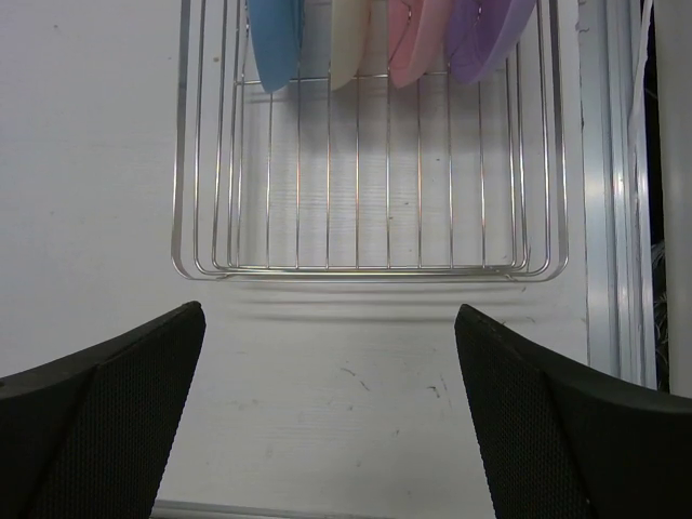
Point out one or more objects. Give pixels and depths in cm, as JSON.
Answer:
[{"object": "rack", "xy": [368, 260], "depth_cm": 43.5}]

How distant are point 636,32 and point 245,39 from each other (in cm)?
42.9

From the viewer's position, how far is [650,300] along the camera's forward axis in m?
0.426

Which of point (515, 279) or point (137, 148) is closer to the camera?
point (515, 279)

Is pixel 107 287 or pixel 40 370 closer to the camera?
pixel 40 370

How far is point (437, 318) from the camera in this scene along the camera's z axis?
0.423m

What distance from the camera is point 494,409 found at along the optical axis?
0.111 m

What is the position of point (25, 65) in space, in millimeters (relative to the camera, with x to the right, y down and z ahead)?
(-382, -239, 499)

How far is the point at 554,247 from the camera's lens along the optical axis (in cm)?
41.6

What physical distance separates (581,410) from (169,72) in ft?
1.745

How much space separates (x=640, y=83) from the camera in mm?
453

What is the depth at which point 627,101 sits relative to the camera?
0.444 m

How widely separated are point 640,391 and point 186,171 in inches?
18.54

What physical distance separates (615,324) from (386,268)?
0.763 ft

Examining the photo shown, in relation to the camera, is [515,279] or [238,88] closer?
[515,279]

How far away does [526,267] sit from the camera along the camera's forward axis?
41.7cm

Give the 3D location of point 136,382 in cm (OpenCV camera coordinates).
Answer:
(-5.1, 2.8, 10.2)

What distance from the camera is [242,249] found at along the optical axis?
0.452 metres
